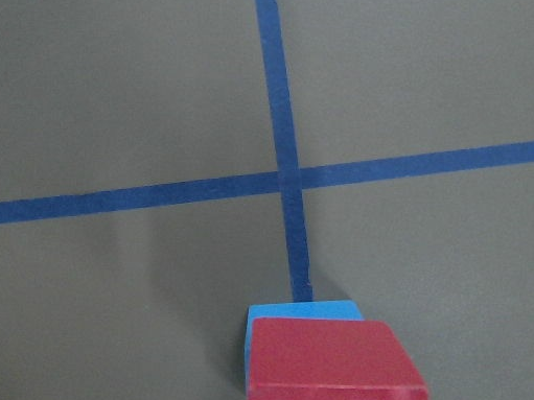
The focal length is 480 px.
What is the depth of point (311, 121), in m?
0.227
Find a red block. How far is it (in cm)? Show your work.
Location: (312, 366)
Opposite edges: (251, 365), (413, 365)
Size in the image = 413 − 251 = 162 px
Real size ≈ 5.0 cm
Depth = focal length × real size / size in the image = 480 × 5.0 / 162 = 14.8 cm
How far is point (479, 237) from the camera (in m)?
0.235
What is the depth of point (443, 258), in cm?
23.4
